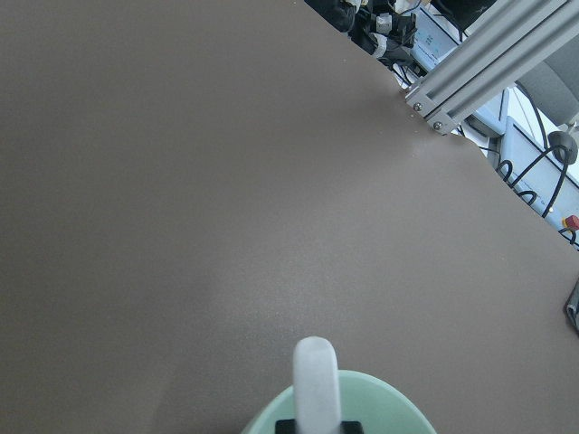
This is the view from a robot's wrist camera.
Operator: Which is farther out, the surface at (23,25) or the surface at (365,70)?
Robot: The surface at (365,70).
Operator: Tell which is farther away: the surface at (154,146) or the surface at (533,279).
Robot: The surface at (533,279).
Operator: what depth is the surface at (91,249) at
Robot: Approximately 225 millimetres.
Operator: Which is the far one, the surface at (429,208) or the surface at (310,249)?
Robot: The surface at (429,208).
